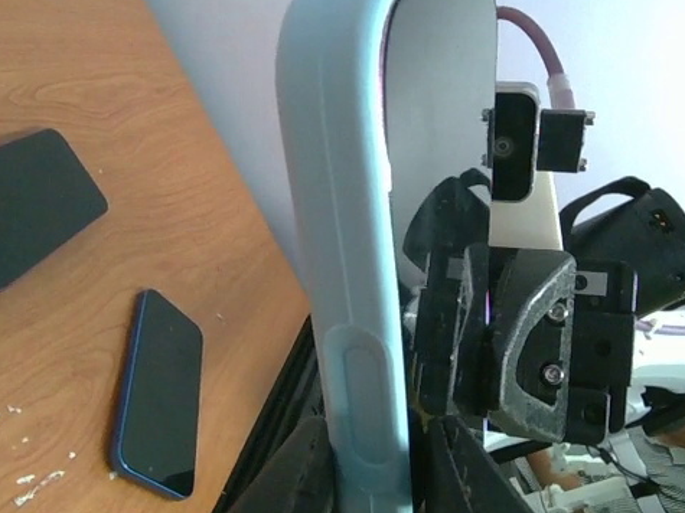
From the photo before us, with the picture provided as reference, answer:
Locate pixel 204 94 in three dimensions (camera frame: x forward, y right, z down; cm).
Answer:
(73.6, -17.8, -21.0)

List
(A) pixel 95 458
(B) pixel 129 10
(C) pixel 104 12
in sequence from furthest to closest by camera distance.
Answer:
(B) pixel 129 10, (C) pixel 104 12, (A) pixel 95 458

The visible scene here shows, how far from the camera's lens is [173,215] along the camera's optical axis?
53.3 centimetres

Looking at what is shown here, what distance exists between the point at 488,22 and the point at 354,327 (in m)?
0.07

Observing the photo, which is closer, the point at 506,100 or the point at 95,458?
the point at 506,100

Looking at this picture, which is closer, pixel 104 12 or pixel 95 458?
pixel 95 458

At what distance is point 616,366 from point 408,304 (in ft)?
0.53

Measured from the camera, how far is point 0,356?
307mm

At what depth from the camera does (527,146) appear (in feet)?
0.67

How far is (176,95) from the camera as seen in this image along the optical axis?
2.123ft

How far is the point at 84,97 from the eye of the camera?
0.48 meters

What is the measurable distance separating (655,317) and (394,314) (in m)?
0.40

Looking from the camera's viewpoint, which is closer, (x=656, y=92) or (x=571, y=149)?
(x=571, y=149)

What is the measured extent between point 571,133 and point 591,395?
9.5 centimetres

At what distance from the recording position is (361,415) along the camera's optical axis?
0.247 ft

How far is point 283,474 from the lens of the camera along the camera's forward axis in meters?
0.07

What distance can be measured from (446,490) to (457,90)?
6.7 centimetres

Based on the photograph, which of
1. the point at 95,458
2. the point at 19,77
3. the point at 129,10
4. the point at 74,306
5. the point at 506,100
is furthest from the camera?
the point at 129,10

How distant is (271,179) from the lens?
0.76 metres

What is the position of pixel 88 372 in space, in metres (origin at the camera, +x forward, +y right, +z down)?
(0.358, -0.157, 0.072)

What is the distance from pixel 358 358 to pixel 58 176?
0.38m

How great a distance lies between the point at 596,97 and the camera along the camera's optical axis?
0.67 m

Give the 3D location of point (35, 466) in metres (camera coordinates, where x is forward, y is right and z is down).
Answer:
(0.299, -0.158, 0.108)
